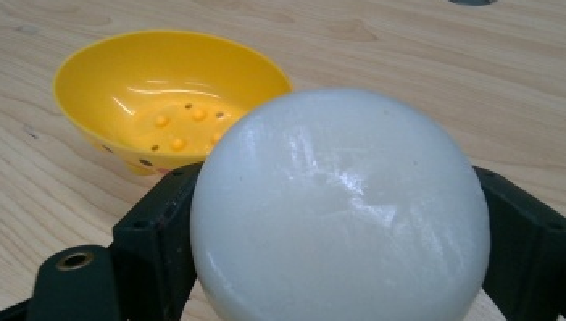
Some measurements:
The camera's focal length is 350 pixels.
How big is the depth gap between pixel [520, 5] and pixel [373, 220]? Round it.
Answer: 8 inches.
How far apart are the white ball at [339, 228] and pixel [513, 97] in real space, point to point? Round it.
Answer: 8 inches.
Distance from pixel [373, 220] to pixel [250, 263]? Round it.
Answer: 1 inch.
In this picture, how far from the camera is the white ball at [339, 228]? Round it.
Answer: 3 inches.
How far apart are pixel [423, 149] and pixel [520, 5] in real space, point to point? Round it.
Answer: 11 inches.
